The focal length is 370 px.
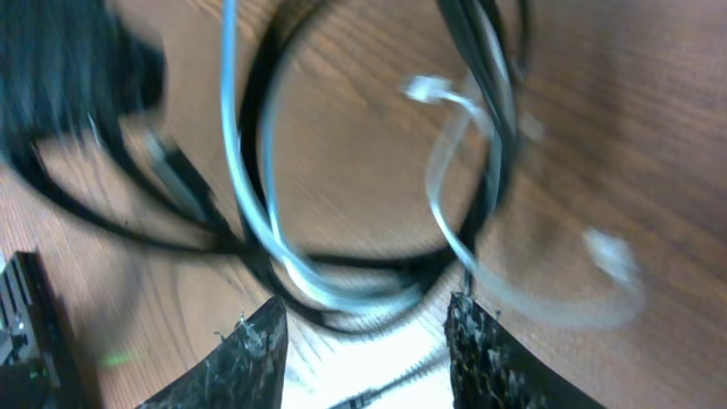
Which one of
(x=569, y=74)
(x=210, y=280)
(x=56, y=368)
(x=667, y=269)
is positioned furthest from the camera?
(x=56, y=368)

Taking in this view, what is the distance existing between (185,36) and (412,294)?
41.8cm

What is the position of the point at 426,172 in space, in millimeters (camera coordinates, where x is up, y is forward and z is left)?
(21, 256, -46)

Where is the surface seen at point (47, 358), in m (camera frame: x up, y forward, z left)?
(-0.161, 0.379, 0.324)

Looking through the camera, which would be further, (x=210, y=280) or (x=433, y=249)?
(x=210, y=280)

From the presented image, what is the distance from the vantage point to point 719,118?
187 millimetres

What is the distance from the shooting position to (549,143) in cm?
22.2

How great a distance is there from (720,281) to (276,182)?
28.8 centimetres

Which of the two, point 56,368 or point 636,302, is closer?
point 636,302

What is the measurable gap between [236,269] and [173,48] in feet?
1.027

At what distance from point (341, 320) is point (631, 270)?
175mm

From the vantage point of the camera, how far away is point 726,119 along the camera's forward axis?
18.6cm

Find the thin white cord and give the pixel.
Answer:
(236, 170)

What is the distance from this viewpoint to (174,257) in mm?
359

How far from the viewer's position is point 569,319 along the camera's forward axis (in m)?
0.196

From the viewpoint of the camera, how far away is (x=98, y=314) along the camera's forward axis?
0.396 meters

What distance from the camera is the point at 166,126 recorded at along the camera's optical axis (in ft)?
1.382

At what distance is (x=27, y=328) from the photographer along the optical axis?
401 millimetres
